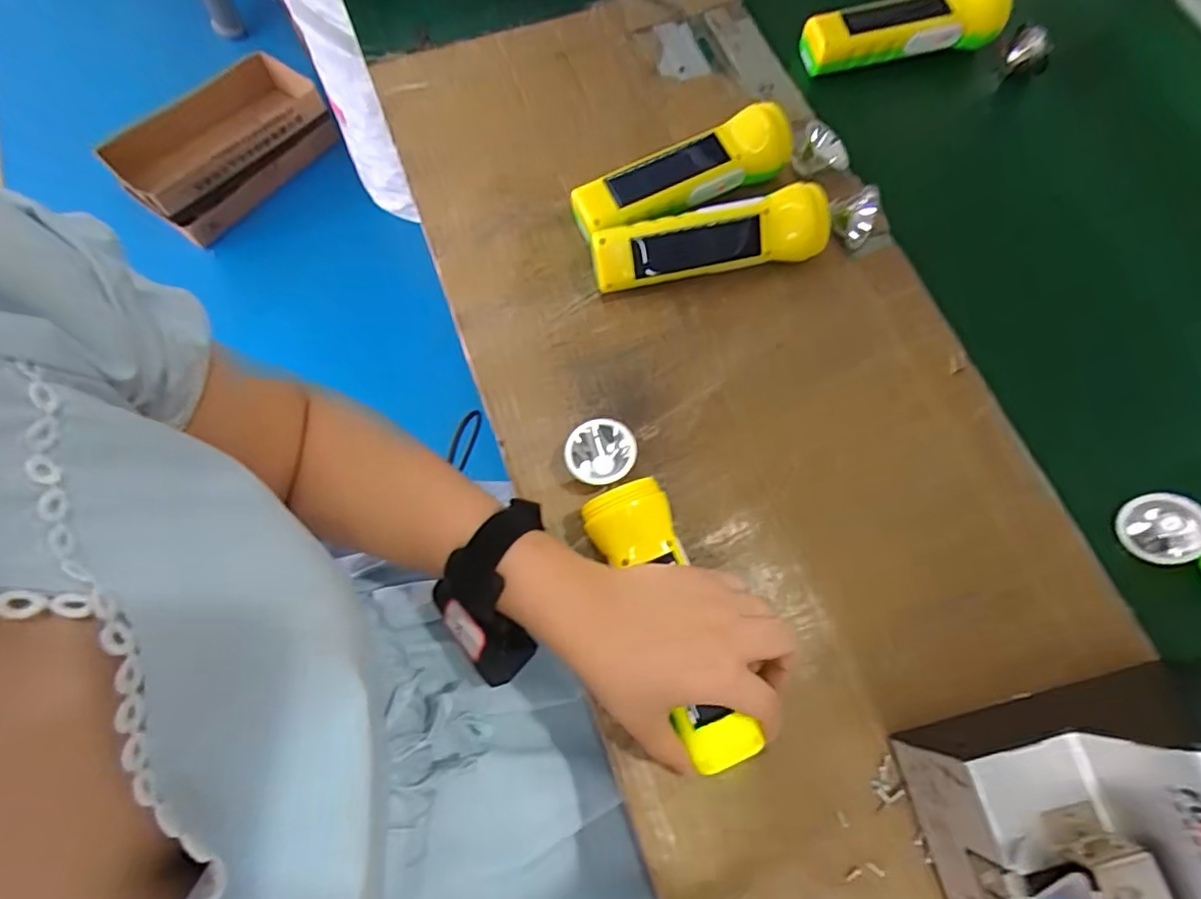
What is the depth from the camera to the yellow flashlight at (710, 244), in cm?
43.1
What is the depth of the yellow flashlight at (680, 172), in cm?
44.6
